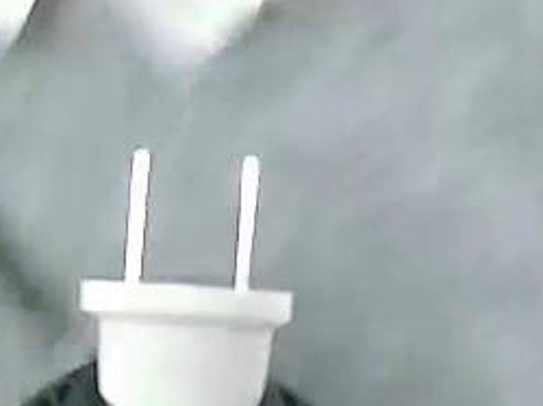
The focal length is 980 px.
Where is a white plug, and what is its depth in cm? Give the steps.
Position in the image: (181, 348)
Edges: (101, 396), (268, 366)
Size in the image = √((268 − 101)² + (396 − 366)²) = 170 px
Real size ≈ 2.1 cm
Distance = focal length × real size / size in the image = 980 × 2.1 / 170 = 12.1 cm
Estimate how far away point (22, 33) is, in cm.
18.4
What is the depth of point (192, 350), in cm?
11.5
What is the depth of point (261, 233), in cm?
19.7
